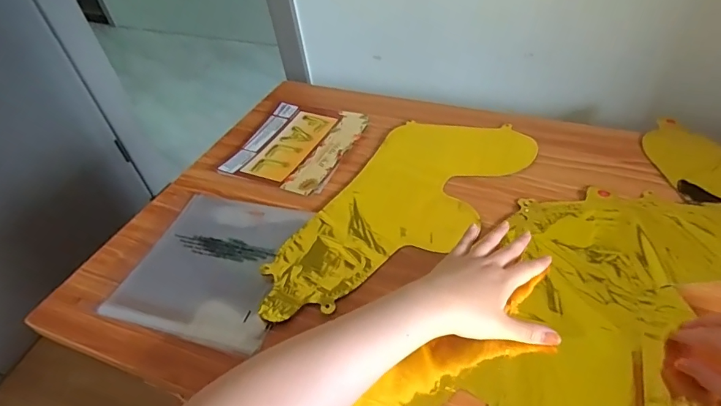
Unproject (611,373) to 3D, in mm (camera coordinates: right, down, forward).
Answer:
(232, 158, 389)

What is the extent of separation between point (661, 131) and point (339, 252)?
504 millimetres

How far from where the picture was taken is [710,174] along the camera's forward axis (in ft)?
1.781

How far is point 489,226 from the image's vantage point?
1.781ft

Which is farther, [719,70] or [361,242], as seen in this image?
[719,70]

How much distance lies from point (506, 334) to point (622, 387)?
10.9cm

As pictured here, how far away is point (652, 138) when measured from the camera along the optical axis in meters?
0.614

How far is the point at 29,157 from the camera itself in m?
1.343

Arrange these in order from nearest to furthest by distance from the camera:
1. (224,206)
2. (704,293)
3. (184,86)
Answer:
1. (704,293)
2. (224,206)
3. (184,86)

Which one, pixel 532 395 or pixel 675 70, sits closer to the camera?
pixel 532 395

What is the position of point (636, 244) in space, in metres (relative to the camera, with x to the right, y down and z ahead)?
(0.324, 0.048, 0.493)

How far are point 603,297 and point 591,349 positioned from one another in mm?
64

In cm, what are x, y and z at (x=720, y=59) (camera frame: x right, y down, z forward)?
(57.3, -22.9, 66.6)

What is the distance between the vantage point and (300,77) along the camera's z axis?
3.416 ft

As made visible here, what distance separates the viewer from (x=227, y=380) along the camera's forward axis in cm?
37.2

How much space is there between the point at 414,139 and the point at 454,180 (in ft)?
0.320

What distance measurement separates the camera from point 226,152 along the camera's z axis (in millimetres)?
719

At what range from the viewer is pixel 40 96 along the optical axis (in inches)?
50.49

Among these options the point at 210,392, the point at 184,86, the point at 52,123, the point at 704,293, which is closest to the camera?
the point at 210,392

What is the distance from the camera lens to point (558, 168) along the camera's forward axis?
23.41 inches

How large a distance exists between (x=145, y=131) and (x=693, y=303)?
1888 mm

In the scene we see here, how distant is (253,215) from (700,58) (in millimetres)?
744

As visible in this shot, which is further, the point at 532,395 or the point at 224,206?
the point at 224,206
